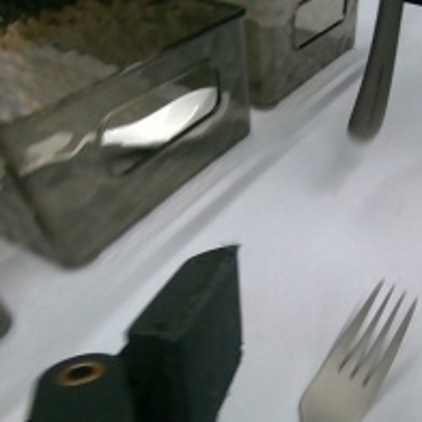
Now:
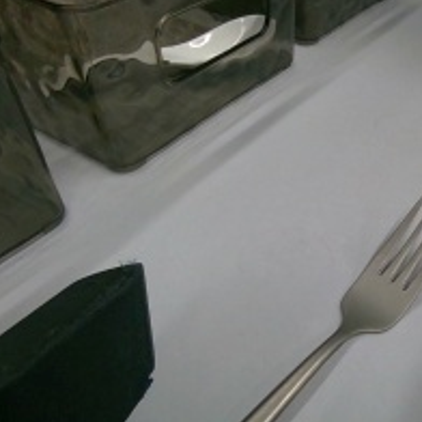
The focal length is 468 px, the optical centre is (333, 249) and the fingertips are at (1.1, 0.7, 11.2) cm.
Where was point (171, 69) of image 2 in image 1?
[118, 162]
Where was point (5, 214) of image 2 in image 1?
out of view
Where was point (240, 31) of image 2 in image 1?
[192, 108]
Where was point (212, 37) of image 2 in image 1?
[169, 112]
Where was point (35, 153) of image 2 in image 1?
out of view
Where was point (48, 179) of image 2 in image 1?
out of view
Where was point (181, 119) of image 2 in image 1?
[135, 205]
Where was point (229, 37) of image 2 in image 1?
[182, 115]
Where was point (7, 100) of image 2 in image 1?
out of view
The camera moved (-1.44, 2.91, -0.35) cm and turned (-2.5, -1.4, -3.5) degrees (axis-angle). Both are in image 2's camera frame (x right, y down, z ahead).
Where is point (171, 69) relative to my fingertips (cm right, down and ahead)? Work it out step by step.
In image 1: (118, 162)
Lens distortion: small
Without the rotation = (118, 162) rotated by (2.5, 1.4, 3.5) degrees = (136, 129)
Disparity in y = 129 − 69 = 60 px
Pixels from centre = 129 − 249 = -120 px
Depth = (focal length × move down − pixels from centre × move ahead) ÷ disparity = (468 × 2.91 − (-120) × (-0.35)) ÷ 60 = (1361.88 − 42) ÷ 60 = 1319.88 ÷ 60 = 22.0 cm
Right of the camera = (x − centre x) × depth ÷ focal length = (171 − 333) × 22.0 ÷ 468 = -7.6 cm
Down from the camera = (y − centre y) × depth ÷ focal length = (69 − 249) × 22.0 ÷ 468 = -8.5 cm
Offset = (right, down, depth) − fingertips = (-7.6, -8.5, 22.0) − (1.1, 0.7, 11.2) = (-8.7, -9.2, 10.8) cm
Is that point where the fingertips would close? no
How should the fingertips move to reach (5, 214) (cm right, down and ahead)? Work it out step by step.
In image 1: out of view, so can't triangulate
Depth ≈ 17.3 cm
Right of the camera ≈ -12.3 cm
Down from the camera ≈ -1.3 cm
Offset = (right, down, depth) − fingertips = (-12.3, -1.3, 17.3) − (1.1, 0.7, 11.2) = (-13.4, -2.0, 6.1) cm
Is that point where the fingertips would close? no
